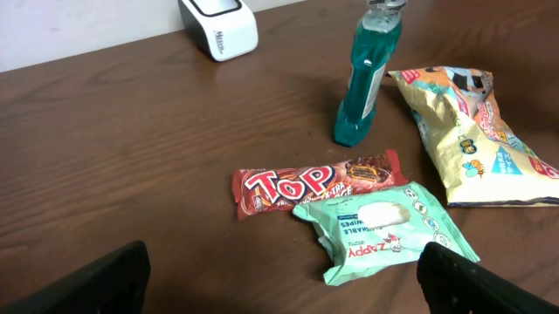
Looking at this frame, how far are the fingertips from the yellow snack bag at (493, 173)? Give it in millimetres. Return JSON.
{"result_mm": 240}

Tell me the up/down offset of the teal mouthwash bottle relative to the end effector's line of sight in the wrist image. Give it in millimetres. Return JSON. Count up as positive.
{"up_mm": 68}

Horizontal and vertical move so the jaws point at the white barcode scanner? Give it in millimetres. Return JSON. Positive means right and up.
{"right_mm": -90, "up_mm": 68}

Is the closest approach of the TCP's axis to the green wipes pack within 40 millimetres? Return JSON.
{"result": false}

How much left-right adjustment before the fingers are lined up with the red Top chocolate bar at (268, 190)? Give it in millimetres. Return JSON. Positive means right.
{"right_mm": -11}

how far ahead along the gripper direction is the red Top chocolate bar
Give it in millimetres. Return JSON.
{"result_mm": 148}

